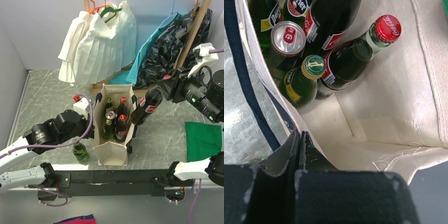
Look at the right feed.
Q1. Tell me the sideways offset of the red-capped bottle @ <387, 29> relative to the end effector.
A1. right: 7.8 cm

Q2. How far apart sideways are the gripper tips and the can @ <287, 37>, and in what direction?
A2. left: 2.8 cm

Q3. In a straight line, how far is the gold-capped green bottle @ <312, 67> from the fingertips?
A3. 9.5 cm

